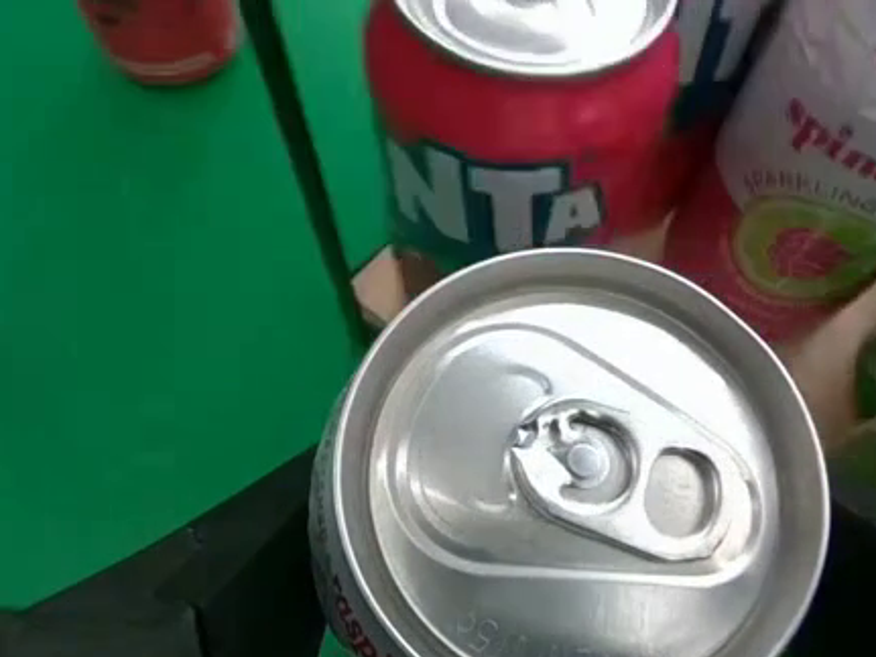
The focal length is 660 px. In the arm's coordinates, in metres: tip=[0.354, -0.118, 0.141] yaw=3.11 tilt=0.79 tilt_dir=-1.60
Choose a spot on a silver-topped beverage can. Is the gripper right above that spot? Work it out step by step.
Silver-topped beverage can: at (574, 489)
Going straight down, the gripper lands at: (560, 477)
Gap right in the image ≈ -0.002 m
Gap up in the image ≈ -0.011 m
Image right, in the arm's axes = (cos(yaw), sin(yaw)) = (cos(3.11), sin(3.11)) = (-1.000, 0.032)
Image up, in the arm's axes = (-sin(yaw), cos(yaw)) = (-0.032, -1.000)
Move = gap right × image right + gap up × image up = -0.002 × (-1.000, 0.032) + (-0.011) × (-0.032, -1.000) = (0.002, 0.011) m
Goal = tip + move = (0.354, -0.118) + (0.002, 0.011) = (0.356, -0.107) m
Length of the move = √(0.002² + 0.011²) = 0.011 m
Lined up (within 0.02 m)? 0.011 < 0.02, so yes
